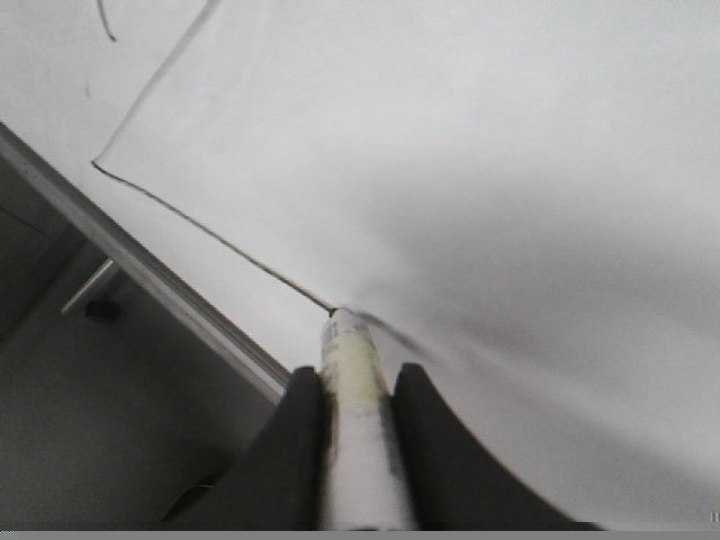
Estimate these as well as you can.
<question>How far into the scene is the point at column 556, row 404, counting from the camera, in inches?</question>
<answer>approx. 5.3 inches</answer>
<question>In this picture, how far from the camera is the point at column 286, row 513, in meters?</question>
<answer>approx. 0.066 meters</answer>
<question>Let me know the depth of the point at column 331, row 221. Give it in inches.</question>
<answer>approx. 6.2 inches</answer>
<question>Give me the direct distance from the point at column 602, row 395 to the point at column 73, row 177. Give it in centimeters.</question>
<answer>approx. 22.5 centimeters</answer>
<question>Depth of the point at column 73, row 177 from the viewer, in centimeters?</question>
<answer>approx. 24.2 centimeters</answer>
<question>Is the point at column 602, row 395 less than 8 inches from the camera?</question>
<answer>yes</answer>
